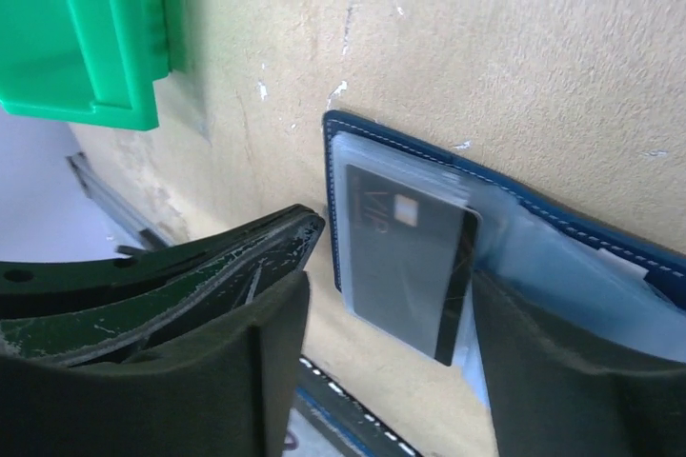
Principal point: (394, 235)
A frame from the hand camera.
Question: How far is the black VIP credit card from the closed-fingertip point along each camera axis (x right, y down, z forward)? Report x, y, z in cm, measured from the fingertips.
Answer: (0.8, -1.6, -0.5)

